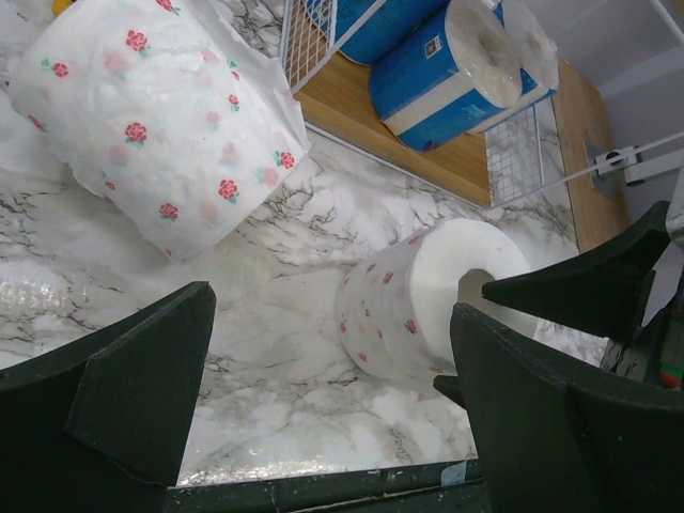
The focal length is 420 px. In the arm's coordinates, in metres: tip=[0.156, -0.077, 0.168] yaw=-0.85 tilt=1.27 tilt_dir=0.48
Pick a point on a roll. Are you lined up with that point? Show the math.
Roll: at (176, 123)
Where the gripper would land if lowered straight down: (183, 350)
Offset right in the image ≈ -0.046 m
Offset up in the image ≈ 0.095 m
Image right, in the arm's axes = (cos(yaw), sin(yaw)) = (cos(-0.85), sin(-0.85)) = (0.660, -0.751)
Image up, in the arm's axes = (-sin(yaw), cos(yaw)) = (0.751, 0.660)
Move = offset right * image right + offset up * image up = -0.046 * (0.660, -0.751) + 0.095 * (0.751, 0.660) = (0.041, 0.097) m
New position = tip + move = (0.156, -0.077) + (0.041, 0.097) = (0.197, 0.020) m
Distance to move = sqrt(0.041^2 + 0.097^2) = 0.105 m
Lined up (within 0.02 m)? 0.105 >= 0.02, so no
